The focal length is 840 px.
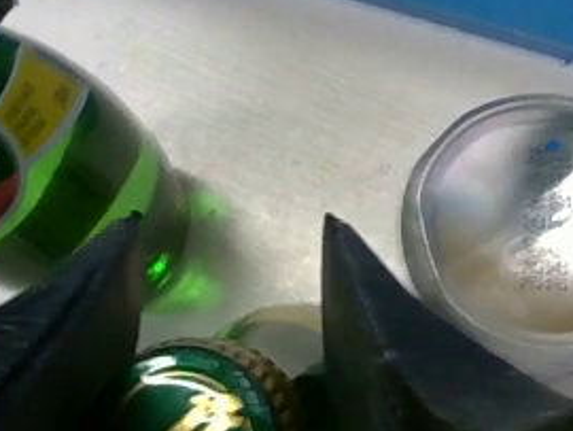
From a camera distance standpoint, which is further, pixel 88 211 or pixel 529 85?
pixel 529 85

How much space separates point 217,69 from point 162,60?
0.076 ft

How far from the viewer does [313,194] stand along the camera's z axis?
0.299 meters

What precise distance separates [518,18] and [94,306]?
0.755ft

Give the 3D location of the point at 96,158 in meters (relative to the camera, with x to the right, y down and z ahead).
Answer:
(-0.044, -0.013, 0.192)

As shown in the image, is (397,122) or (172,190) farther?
(397,122)

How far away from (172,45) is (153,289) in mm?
100

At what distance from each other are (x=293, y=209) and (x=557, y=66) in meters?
0.106

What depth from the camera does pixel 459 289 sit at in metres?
0.150

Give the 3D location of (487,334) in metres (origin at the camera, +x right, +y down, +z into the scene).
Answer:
(0.035, 0.020, 0.148)

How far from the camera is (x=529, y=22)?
29.3 centimetres

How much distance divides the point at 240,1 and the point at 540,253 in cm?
21.0

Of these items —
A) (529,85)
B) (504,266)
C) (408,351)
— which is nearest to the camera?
(408,351)

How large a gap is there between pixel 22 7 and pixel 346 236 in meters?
0.256

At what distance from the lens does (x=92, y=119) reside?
0.629ft

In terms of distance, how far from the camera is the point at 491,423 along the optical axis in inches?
1.61

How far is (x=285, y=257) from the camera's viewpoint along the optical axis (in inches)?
11.65

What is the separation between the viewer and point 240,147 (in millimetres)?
309

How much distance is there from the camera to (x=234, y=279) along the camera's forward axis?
0.975 ft

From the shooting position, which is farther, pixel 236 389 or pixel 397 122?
pixel 397 122

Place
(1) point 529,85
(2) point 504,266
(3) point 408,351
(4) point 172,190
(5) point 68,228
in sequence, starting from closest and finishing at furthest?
(3) point 408,351 → (2) point 504,266 → (5) point 68,228 → (4) point 172,190 → (1) point 529,85

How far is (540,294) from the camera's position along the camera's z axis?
0.144 meters

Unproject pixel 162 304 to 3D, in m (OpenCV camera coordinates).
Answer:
(-0.044, 0.031, 0.300)
